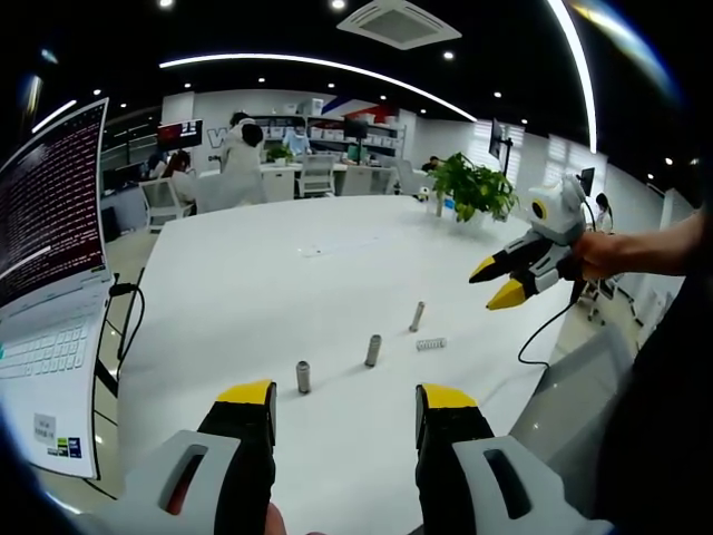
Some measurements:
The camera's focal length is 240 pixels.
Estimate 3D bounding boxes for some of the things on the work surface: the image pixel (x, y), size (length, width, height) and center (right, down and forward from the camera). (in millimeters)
- metal cylinder: [302, 368], [16, 10, 56], [-63, 136, 254] mm

